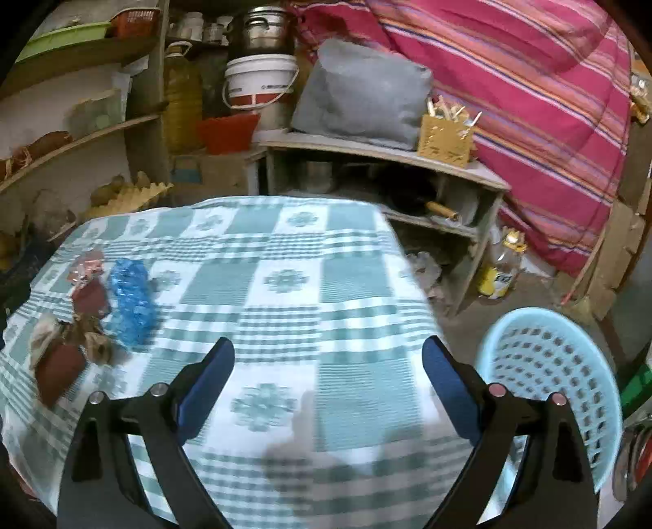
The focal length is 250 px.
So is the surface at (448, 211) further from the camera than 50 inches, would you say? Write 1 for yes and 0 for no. 0
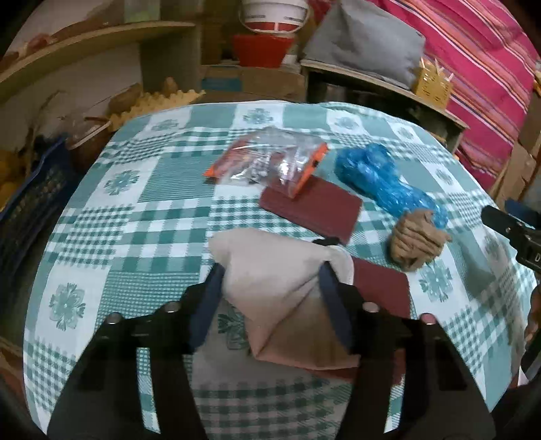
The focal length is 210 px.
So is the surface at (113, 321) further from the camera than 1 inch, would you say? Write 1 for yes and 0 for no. 1
